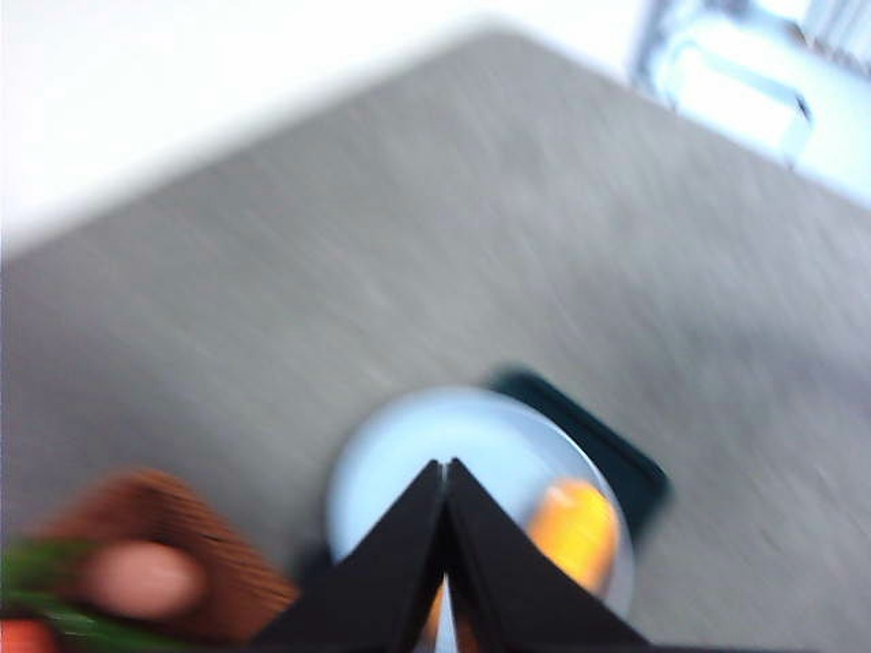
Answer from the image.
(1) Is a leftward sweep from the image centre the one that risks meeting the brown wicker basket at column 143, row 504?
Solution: yes
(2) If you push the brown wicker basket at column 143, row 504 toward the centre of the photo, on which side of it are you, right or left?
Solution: left
